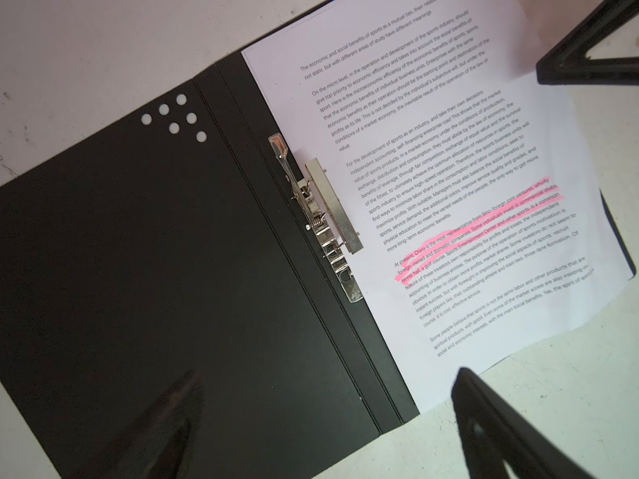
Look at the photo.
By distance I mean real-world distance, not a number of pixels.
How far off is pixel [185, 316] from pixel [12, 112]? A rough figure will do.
0.19 meters.
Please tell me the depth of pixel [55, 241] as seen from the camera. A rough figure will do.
0.21 meters.
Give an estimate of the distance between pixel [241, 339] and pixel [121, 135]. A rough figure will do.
0.17 meters.
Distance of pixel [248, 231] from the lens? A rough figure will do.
0.21 meters.
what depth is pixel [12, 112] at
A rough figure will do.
0.20 meters.
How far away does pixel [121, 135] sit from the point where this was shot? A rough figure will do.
0.21 meters.
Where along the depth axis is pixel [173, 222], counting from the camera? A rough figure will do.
0.21 meters.
